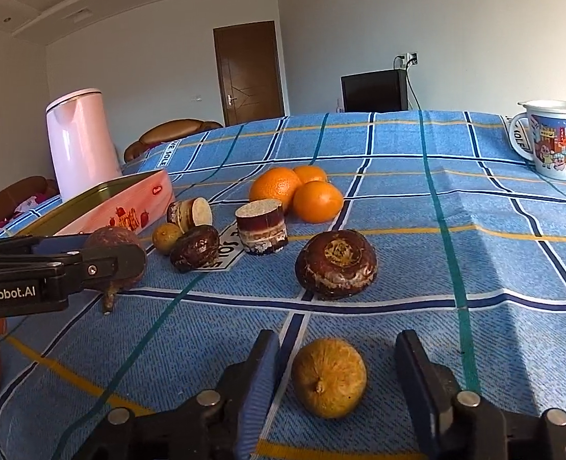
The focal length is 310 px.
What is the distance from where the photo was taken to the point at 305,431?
0.300 feet

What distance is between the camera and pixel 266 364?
9.7 centimetres

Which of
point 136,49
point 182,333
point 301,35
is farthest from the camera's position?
point 136,49

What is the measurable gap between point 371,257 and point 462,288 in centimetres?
5.0

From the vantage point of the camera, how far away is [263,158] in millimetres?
480

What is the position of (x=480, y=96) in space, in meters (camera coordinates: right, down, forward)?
(0.865, -0.641, 1.134)

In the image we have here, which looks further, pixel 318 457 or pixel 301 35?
pixel 301 35

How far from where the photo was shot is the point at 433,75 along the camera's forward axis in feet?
4.60

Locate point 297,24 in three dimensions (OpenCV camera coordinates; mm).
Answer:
(61, -2534, 3271)

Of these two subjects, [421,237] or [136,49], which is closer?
[421,237]

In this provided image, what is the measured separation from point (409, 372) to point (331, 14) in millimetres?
3031

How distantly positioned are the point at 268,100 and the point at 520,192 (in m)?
4.58

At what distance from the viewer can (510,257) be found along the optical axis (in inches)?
5.98

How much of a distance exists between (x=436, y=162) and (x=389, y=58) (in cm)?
178.2

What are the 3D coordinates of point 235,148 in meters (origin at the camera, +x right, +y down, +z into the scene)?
(-0.083, -0.140, 0.524)

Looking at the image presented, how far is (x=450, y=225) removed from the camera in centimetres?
19.8

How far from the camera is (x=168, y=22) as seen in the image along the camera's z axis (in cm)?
348.1

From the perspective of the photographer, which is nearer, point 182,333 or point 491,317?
point 491,317

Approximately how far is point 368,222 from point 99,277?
19.0 centimetres

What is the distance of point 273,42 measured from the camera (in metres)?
4.05

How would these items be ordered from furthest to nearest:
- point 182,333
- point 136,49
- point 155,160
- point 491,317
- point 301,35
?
1. point 136,49
2. point 301,35
3. point 155,160
4. point 182,333
5. point 491,317

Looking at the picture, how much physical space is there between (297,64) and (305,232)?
3945 millimetres

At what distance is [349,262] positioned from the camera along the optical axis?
15.3 cm
